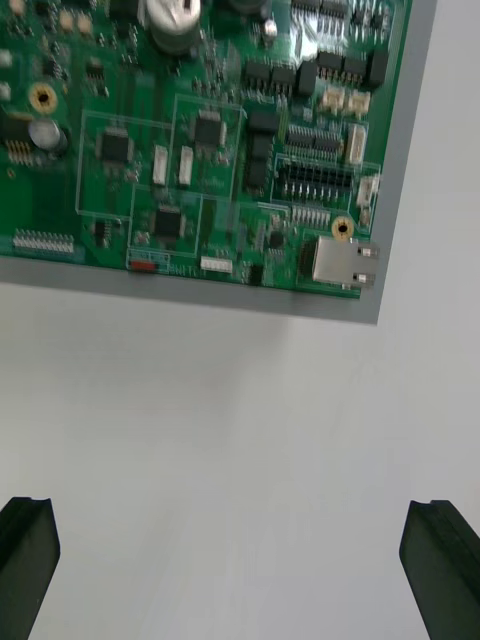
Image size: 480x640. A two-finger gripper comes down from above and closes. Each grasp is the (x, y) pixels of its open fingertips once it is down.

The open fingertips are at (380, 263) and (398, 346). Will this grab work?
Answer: No

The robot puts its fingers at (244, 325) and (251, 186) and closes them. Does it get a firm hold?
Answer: No

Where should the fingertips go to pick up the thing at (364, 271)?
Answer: [[326, 308], [348, 210]]

